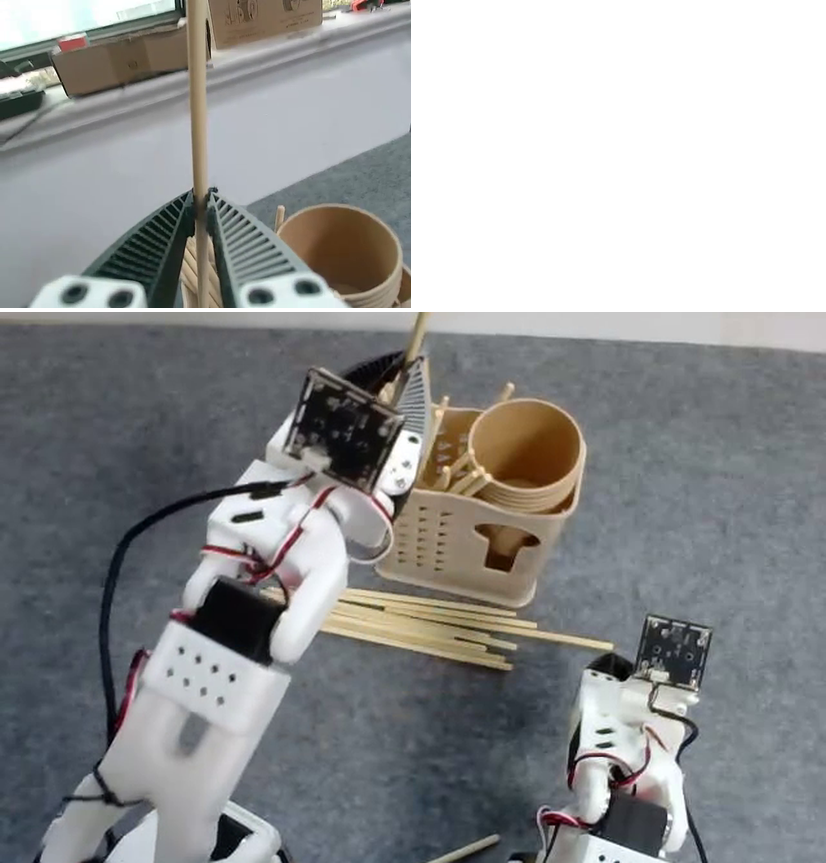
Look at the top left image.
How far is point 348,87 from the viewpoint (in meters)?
0.501

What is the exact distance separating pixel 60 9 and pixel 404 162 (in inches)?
29.63

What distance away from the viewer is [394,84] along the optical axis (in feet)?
1.782

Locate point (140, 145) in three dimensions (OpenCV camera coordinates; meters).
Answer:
(-0.088, -0.011, 0.396)

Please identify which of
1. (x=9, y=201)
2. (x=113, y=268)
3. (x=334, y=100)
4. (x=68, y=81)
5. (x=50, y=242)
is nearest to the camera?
(x=113, y=268)

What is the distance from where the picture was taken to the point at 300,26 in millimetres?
453

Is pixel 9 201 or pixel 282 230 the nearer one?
pixel 282 230

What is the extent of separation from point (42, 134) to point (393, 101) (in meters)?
0.598

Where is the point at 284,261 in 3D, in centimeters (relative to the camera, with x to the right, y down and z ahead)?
(2.3, 3.1, 8.5)

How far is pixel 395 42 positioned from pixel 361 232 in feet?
1.480

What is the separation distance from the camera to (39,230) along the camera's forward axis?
0.383 meters

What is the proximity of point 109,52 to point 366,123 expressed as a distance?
47.9 cm

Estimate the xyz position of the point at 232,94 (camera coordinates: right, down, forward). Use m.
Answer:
(0.039, -0.086, 0.420)

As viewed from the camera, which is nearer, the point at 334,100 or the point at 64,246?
the point at 64,246

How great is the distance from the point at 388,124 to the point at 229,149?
1.157ft

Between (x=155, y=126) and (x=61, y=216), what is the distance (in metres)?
0.173

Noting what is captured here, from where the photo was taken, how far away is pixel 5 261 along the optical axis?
1.237 ft

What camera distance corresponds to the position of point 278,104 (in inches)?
18.04

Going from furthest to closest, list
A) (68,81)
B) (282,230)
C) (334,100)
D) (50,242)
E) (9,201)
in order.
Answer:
(334,100) → (50,242) → (9,201) → (68,81) → (282,230)

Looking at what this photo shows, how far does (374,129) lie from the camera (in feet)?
1.865

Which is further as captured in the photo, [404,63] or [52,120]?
[404,63]

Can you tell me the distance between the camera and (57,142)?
353 millimetres

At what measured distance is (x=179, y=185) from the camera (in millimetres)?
445
